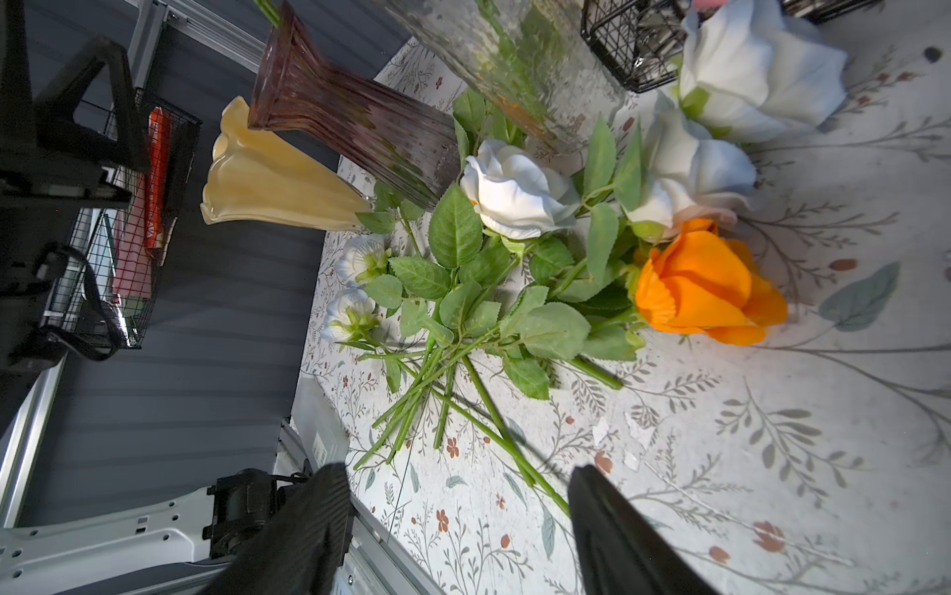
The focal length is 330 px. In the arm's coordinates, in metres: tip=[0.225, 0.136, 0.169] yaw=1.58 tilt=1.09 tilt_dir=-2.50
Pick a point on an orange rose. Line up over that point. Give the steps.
Orange rose: at (705, 292)
Where the gripper would land: (668, 449)
Error right in the picture ≈ 0.045 m
Error up in the picture ≈ 0.067 m
Picture right, in the arm's axes = (cos(yaw), sin(yaw)) = (cos(1.58), sin(1.58)) = (-0.009, 1.000)
Picture up, in the arm's axes = (-sin(yaw), cos(yaw)) = (-1.000, -0.009)
Move = error right * picture right + error up * picture up = 0.045 * (-0.009, 1.000) + 0.067 * (-1.000, -0.009) = (-0.067, 0.044) m
New position = tip + move = (0.225, 0.136) + (-0.067, 0.044) = (0.158, 0.180) m
Length of the move = sqrt((-0.067)^2 + 0.044^2) = 0.080 m
Already lined up (within 0.02 m)? 0.080 >= 0.02, so no
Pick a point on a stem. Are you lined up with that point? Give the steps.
Stem: at (619, 385)
Where the gripper would land: (668, 449)
Error right in the picture ≈ -0.023 m
Error up in the picture ≈ 0.034 m
Picture right, in the arm's axes = (cos(yaw), sin(yaw)) = (cos(1.58), sin(1.58)) = (-0.009, 1.000)
Picture up, in the arm's axes = (-sin(yaw), cos(yaw)) = (-1.000, -0.009)
Move = error right * picture right + error up * picture up = -0.023 * (-0.009, 1.000) + 0.034 * (-1.000, -0.009) = (-0.034, -0.023) m
New position = tip + move = (0.225, 0.136) + (-0.034, -0.023) = (0.191, 0.113) m
Length of the move = sqrt((-0.034)^2 + (-0.023)^2) = 0.041 m
Lined up (within 0.02 m)? 0.041 >= 0.02, so no
